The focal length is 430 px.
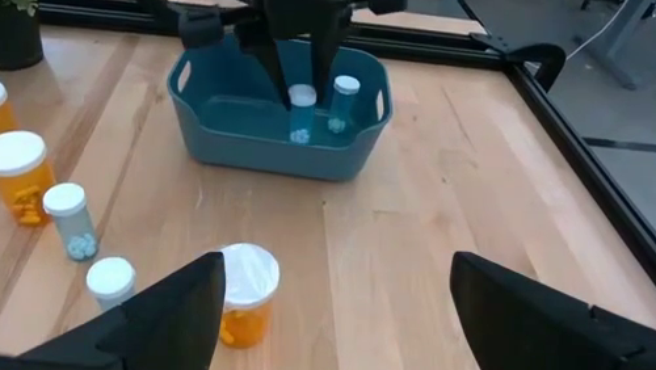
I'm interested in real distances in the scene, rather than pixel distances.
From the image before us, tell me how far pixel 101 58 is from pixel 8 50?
0.100 metres

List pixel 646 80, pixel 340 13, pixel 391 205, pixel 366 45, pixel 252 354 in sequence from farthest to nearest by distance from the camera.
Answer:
pixel 646 80 → pixel 366 45 → pixel 391 205 → pixel 340 13 → pixel 252 354

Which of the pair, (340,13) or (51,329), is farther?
(340,13)

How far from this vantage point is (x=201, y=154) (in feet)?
1.302

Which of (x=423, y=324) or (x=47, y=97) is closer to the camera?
(x=423, y=324)

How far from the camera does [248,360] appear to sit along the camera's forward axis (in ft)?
0.926

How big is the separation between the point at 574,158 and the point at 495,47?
23.8cm

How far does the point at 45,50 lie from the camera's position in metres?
0.509

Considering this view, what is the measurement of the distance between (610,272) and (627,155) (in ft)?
7.091

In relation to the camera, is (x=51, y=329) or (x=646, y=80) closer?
(x=51, y=329)

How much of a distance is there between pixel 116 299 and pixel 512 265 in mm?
324

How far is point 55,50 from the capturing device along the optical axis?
513mm

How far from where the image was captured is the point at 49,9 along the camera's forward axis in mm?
545

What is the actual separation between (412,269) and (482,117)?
0.934 feet

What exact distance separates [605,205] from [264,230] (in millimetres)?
359

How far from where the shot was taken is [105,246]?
0.325 metres

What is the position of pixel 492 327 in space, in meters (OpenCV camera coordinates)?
(0.034, 0.029, 0.089)

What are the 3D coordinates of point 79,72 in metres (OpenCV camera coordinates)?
(-0.299, -0.135, 0.487)

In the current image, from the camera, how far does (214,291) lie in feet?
0.303

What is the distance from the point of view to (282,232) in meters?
0.367

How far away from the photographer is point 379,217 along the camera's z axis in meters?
0.402

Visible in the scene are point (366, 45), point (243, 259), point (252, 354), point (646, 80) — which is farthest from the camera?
point (646, 80)

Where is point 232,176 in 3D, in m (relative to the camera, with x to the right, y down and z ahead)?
(-0.093, -0.008, 0.406)
